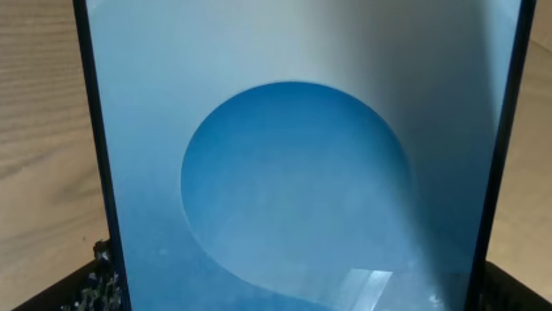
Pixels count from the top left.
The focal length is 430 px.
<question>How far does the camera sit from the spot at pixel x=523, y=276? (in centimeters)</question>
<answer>82.0</answer>
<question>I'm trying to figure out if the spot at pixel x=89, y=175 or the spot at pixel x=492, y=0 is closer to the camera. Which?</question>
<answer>spot at pixel x=492, y=0</answer>
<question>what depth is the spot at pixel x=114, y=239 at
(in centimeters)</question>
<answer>8.1</answer>
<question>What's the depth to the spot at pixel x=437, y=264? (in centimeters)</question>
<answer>7.8</answer>
